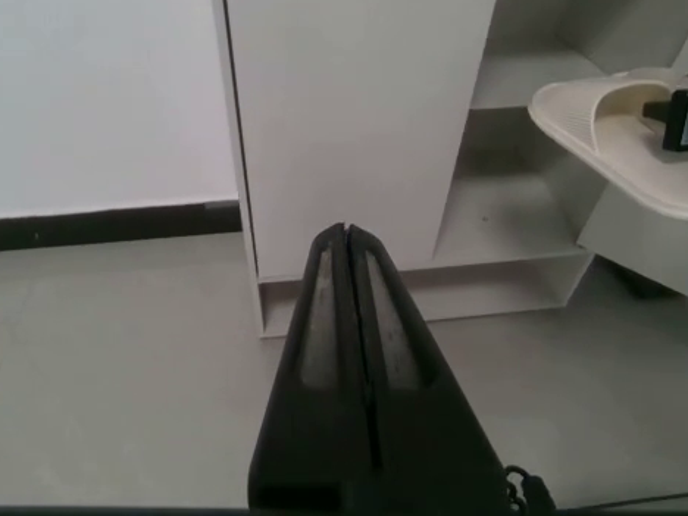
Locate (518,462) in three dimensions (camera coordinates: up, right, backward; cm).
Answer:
(-29.6, 25.1, -71.3)

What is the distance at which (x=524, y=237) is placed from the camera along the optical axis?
809mm

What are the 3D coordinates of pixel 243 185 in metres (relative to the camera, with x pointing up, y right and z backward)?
(0.088, -0.123, -0.578)

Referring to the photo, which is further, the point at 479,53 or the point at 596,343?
the point at 596,343

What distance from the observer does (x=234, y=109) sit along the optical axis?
50.7cm

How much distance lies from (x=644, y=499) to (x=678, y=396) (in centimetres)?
21.3

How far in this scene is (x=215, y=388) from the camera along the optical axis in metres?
0.76

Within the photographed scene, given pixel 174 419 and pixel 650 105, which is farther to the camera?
pixel 174 419

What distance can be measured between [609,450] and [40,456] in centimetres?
84.2

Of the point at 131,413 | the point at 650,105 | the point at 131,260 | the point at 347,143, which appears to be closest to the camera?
the point at 650,105

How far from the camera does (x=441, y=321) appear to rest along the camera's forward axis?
877 millimetres

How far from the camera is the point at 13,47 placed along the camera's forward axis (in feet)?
2.25

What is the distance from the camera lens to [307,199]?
0.62 meters

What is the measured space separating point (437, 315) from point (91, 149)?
0.68 meters

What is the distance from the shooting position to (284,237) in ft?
2.15

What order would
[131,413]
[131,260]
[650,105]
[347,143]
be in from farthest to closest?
[131,260] > [131,413] > [347,143] > [650,105]

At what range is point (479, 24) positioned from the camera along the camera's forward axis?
0.51m

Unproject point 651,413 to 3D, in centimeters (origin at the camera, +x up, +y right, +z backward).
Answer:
(-24.6, 48.4, -79.0)

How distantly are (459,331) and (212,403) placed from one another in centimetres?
44.2

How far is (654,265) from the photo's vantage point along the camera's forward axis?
73.7 centimetres

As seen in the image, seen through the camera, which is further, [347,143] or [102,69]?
[102,69]

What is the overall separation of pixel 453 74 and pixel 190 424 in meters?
0.60

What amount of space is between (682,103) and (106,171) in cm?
83.3
